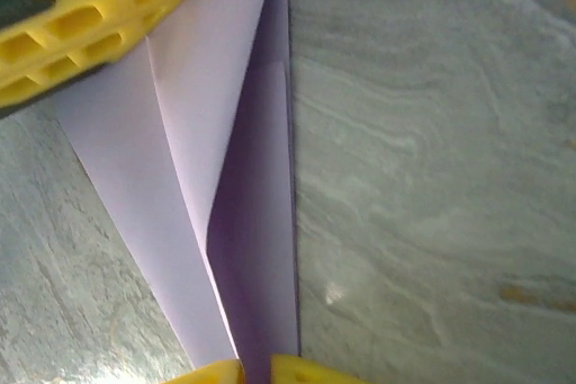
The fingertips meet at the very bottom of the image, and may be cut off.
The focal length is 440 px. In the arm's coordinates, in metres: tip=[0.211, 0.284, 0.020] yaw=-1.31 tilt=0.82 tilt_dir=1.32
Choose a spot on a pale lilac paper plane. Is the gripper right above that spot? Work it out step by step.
Pale lilac paper plane: pixel (178, 132)
Where the gripper would land: (269, 373)
Gap right in the image ≈ -0.027 m
Gap up in the image ≈ 0.054 m
Image right, in the arm's axes = (cos(yaw), sin(yaw)) = (cos(-1.31), sin(-1.31)) = (0.258, -0.966)
Image up, in the arm's axes = (-sin(yaw), cos(yaw)) = (0.966, 0.258)
Move = gap right * image right + gap up * image up = -0.027 * (0.258, -0.966) + 0.054 * (0.966, 0.258) = (0.045, 0.040) m
New position = tip + move = (0.211, 0.284) + (0.045, 0.040) = (0.256, 0.324) m
Distance to move = sqrt(0.045^2 + 0.040^2) = 0.060 m
Lined up (within 0.02 m)? 0.060 >= 0.02, so no
